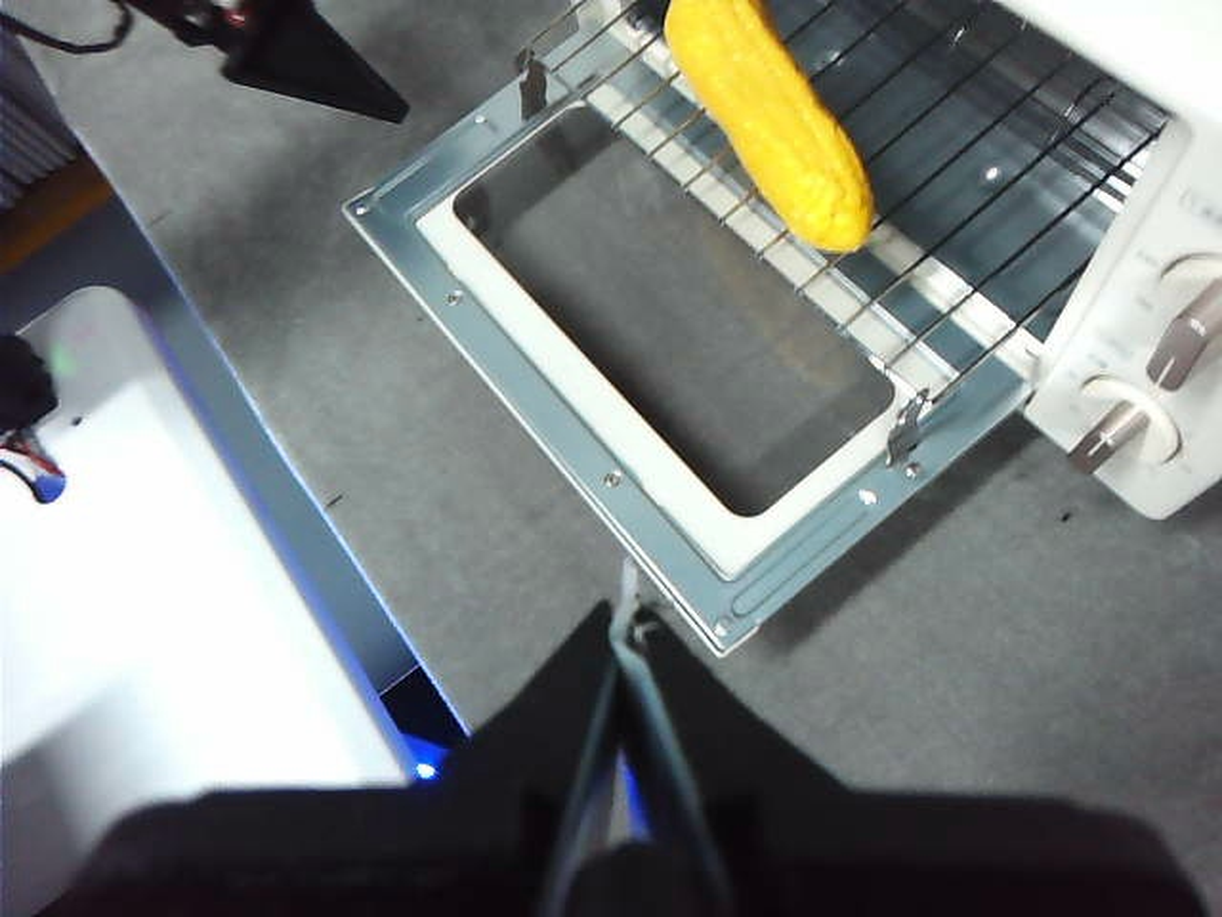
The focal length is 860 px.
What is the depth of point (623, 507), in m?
0.349
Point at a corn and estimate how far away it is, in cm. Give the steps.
Pixel: (768, 119)
Edges: (728, 139), (809, 83)
Span in pixels = √((809 - 728)² + (139 - 83)²) = 98 px
Physical span ≈ 3.6 cm
Distance from the camera = focal length · physical span / span in pixels = 860 · 3.6 / 98 = 31.6 cm
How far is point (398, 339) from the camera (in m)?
0.450
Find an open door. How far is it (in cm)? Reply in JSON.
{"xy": [573, 383], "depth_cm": 38.2}
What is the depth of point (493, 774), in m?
0.080
